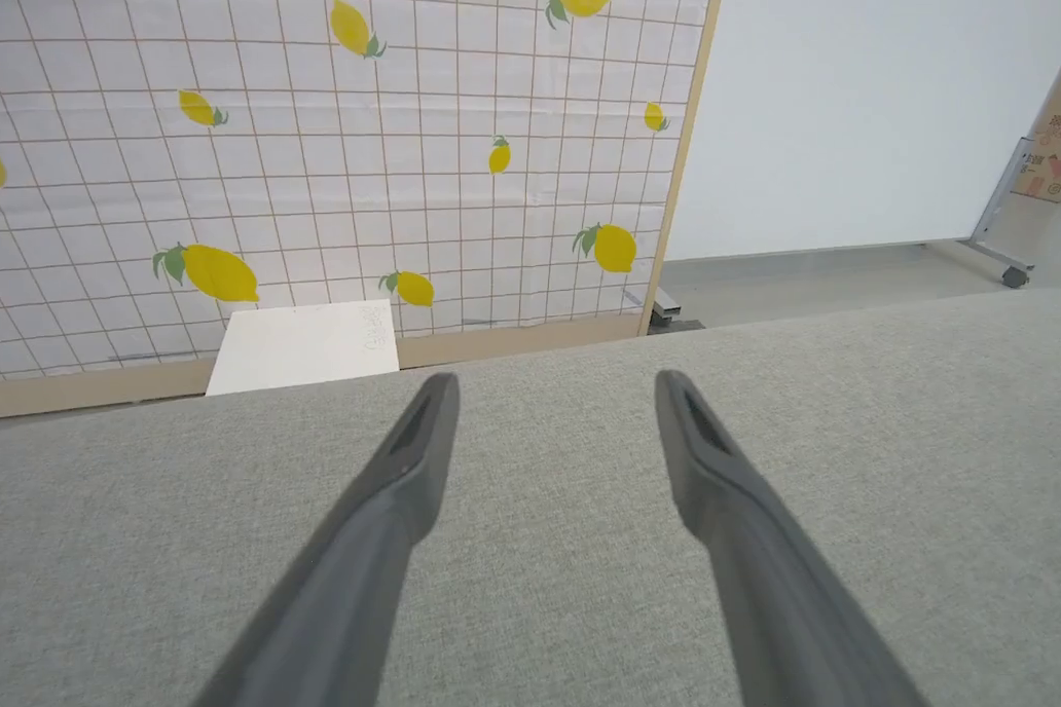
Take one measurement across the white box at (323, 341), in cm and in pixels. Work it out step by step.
Physical size ≈ 20.7 cm
Edges: (218, 354), (394, 333)
Size in pixels = √((394 − 218)² + (354 − 333)²) = 177 px
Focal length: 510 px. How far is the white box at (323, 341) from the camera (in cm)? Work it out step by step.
Distance from the camera = focal length × physical size / size in pixels = 510 × 20.7 / 177 = 59.6 cm
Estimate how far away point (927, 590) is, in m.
0.18
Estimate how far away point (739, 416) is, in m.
0.26
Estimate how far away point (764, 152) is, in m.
0.95
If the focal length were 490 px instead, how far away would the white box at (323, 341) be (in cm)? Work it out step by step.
Distance from the camera = focal length × physical size / size in pixels = 490 × 20.7 / 177 = 57.3 cm
